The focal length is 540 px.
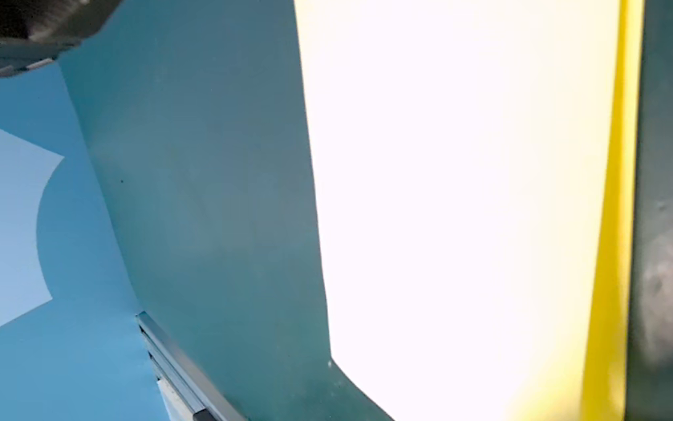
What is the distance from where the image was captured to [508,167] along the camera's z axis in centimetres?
9.3

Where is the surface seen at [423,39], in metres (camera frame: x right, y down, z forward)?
(0.017, -0.030, 0.103)

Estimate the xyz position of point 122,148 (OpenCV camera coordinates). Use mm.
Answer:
(-134, -38, 430)

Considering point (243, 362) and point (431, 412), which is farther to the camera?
point (243, 362)

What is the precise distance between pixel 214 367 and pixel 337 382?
8.35 inches

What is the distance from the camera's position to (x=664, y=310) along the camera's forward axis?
0.073 m

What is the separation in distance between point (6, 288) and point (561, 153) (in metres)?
0.608

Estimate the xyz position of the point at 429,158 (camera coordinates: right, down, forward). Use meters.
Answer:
(0.019, -0.010, 0.111)

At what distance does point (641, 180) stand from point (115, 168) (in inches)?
18.00

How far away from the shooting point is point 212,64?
0.213 m

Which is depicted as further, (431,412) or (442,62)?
(431,412)

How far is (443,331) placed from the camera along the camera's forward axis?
127 mm

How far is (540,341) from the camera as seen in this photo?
0.322 ft

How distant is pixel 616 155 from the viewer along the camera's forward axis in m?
0.073

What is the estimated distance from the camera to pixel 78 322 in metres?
0.625

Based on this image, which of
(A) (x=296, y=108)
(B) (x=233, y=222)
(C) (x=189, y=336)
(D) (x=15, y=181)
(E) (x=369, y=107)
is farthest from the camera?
(D) (x=15, y=181)

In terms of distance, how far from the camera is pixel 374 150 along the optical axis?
12.9 cm

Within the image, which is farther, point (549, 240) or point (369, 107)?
point (369, 107)

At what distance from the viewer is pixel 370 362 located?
0.170 metres

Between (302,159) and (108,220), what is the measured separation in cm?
48.8

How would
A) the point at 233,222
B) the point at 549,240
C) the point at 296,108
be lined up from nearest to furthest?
1. the point at 549,240
2. the point at 296,108
3. the point at 233,222

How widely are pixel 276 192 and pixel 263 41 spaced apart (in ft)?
0.157

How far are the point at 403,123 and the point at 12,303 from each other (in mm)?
575
